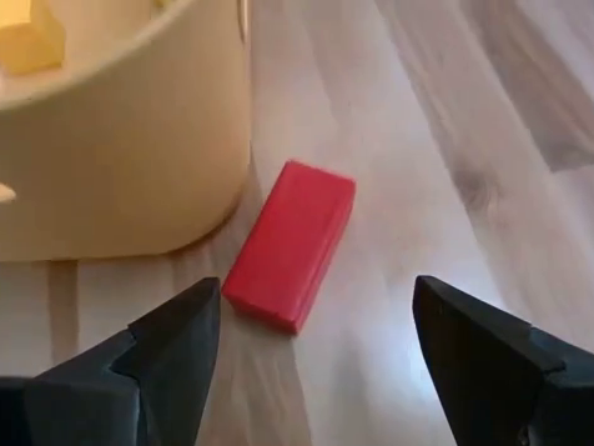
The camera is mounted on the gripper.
Q1. Someone named the side of the yellow block at (19, 31) that the red block at (277, 272) is on and got it wrong. Which side did they name, right or left?
A1. Left.

Q2. If the gripper slid straight sideways into the yellow block at (19, 31), which side of the yellow block at (19, 31), as the camera sees it, would take the hit, left or right?
A2. Right.

